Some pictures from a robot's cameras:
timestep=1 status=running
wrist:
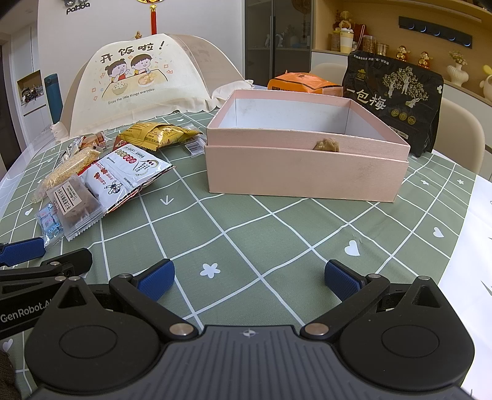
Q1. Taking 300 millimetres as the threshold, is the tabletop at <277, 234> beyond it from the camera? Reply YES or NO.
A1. NO

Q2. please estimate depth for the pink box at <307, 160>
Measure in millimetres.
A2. 195 millimetres

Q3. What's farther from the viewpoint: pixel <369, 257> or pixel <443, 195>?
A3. pixel <443, 195>

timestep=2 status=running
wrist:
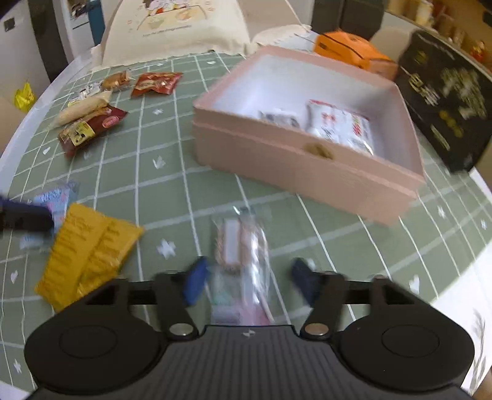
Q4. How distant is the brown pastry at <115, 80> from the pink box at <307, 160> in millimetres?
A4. 368 millimetres

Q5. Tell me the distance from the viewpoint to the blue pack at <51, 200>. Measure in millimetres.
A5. 176 millimetres

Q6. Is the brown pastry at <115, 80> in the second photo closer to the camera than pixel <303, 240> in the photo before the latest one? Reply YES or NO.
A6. NO

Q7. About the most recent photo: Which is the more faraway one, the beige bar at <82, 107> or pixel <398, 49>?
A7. pixel <398, 49>

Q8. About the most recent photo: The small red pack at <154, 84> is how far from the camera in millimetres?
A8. 300 millimetres

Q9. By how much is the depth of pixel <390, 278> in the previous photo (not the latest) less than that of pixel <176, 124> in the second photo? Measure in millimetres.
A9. 115 millimetres

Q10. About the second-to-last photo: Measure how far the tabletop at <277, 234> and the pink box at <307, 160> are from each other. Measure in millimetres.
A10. 71 millimetres

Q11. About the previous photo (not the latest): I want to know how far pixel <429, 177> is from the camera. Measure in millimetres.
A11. 262 millimetres

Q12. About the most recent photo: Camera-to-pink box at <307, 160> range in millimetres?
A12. 169 millimetres

